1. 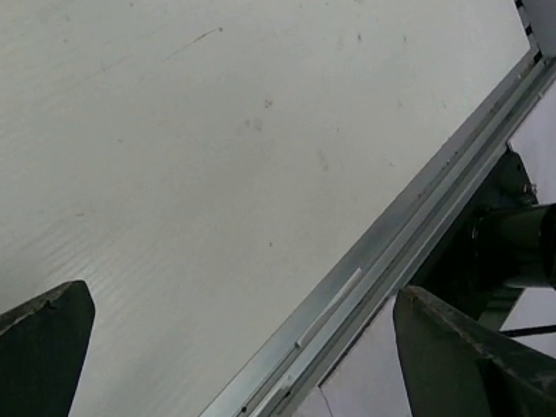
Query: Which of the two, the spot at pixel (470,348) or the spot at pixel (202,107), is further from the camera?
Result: the spot at pixel (202,107)
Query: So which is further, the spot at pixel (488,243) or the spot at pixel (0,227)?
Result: the spot at pixel (488,243)
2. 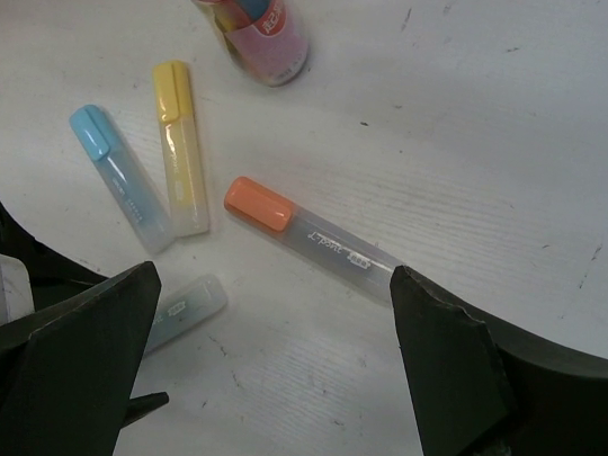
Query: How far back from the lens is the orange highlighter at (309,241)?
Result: 25.1cm
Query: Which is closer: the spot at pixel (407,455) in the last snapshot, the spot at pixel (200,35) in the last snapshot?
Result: the spot at pixel (407,455) in the last snapshot
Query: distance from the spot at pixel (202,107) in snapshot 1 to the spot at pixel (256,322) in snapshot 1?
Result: 12.1cm
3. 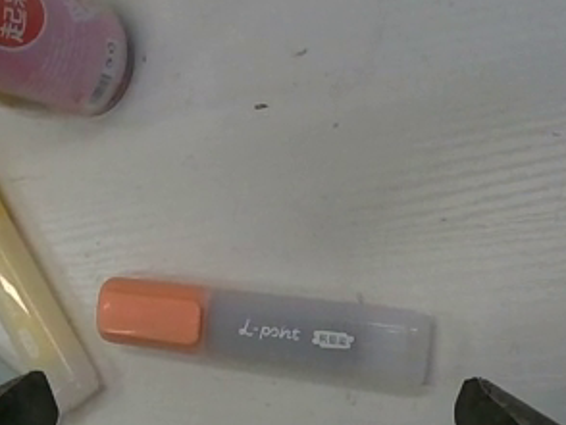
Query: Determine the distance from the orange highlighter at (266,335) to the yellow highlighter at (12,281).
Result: 10.8cm
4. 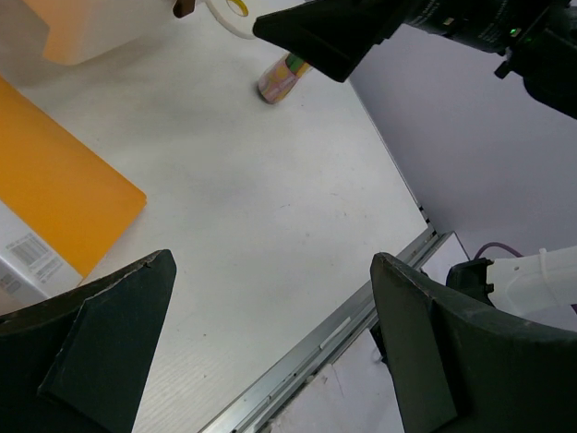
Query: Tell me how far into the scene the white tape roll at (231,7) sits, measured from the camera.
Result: 56.7cm
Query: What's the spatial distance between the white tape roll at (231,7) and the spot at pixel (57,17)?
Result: 37.4cm
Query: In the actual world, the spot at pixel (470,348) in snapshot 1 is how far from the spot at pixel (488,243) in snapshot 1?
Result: 34.9cm
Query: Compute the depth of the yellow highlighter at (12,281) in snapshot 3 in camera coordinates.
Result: 28.3cm
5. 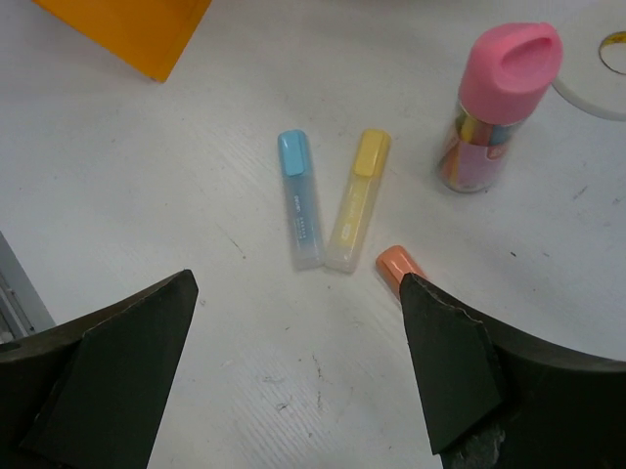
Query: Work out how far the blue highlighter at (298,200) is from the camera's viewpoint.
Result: 29.9cm
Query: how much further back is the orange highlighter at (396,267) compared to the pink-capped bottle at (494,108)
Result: 7.4cm
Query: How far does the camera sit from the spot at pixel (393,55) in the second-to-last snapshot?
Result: 74.2cm
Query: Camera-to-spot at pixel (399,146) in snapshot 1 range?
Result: 40.3cm
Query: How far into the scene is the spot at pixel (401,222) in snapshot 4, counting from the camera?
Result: 67.6cm
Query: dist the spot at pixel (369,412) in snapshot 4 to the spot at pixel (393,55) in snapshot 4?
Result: 65.4cm
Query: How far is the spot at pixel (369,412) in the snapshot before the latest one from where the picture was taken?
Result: 45.8cm
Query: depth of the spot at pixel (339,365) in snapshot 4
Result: 44.9cm
